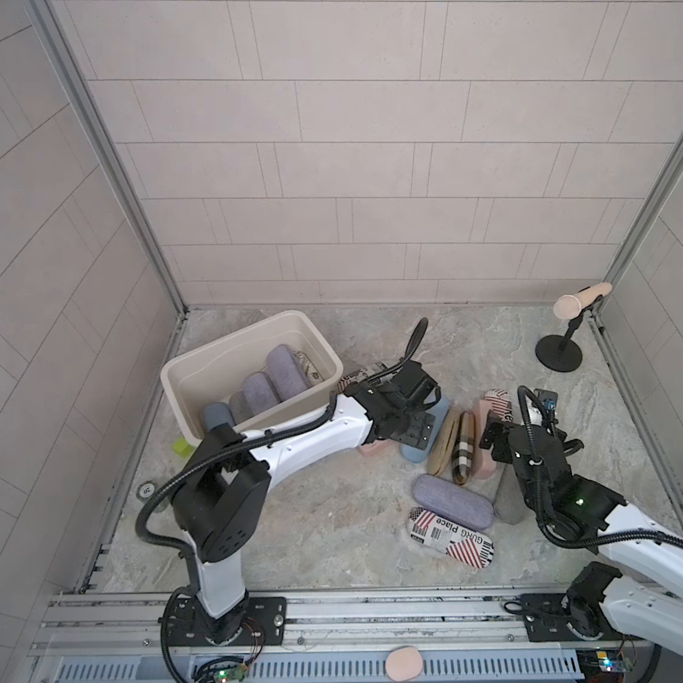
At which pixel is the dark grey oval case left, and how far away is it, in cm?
(240, 408), 97.5 cm
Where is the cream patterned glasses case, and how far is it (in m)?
(310, 374), 0.992 m
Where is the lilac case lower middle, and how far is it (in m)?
(261, 395), 0.945 m
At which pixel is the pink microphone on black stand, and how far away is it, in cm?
(563, 354), 110.2 cm
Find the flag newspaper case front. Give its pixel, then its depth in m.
(470, 547), 0.792 m
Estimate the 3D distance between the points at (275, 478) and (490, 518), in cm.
51.5
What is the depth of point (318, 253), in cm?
113.9
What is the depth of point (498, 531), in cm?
84.2
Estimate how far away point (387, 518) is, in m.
0.86
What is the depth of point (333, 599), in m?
0.77
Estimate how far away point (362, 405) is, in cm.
61.1
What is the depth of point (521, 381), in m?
1.06
